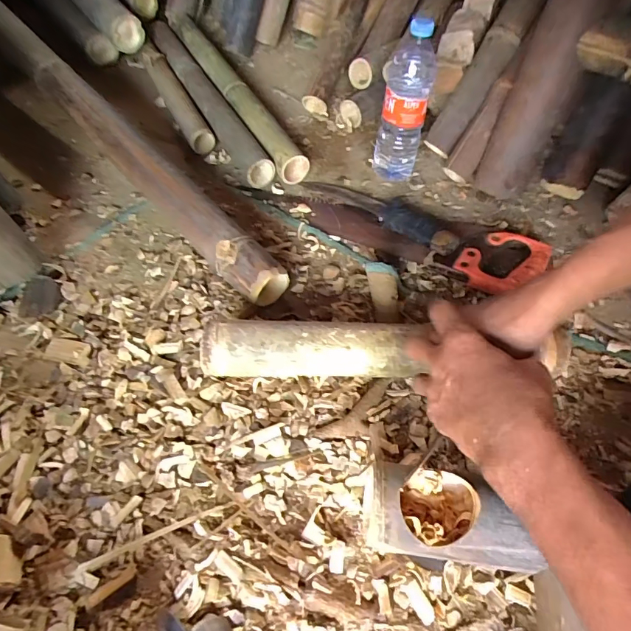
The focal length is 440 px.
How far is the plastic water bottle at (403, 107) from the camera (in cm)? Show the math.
Edges: (424, 16), (386, 180)
Real size ≈ 26.7 cm
Size in the image = √((424 - 386)² + (180 - 16)²) = 168 px
Depth = focal length · real size / size in the image = 440 · 26.7 / 168 = 69.9 cm
